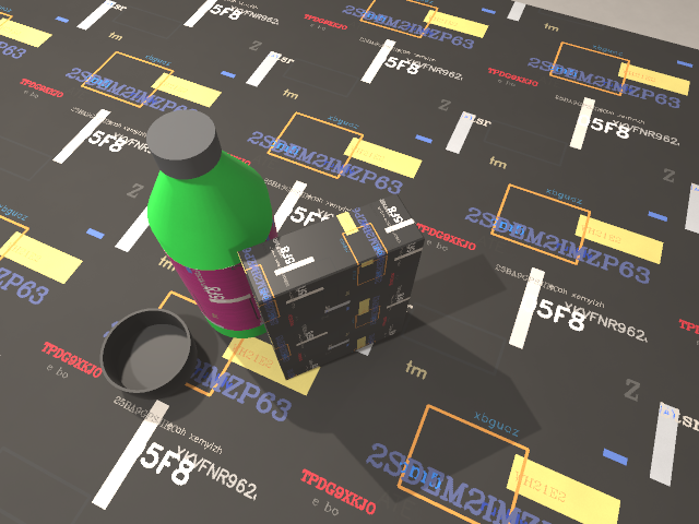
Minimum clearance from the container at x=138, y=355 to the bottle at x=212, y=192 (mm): 13 millimetres
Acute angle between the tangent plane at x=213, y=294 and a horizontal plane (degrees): 90°
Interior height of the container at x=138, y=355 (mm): 20 millimetres
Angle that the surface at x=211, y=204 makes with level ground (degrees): 61°
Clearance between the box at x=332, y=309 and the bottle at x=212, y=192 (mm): 8 millimetres
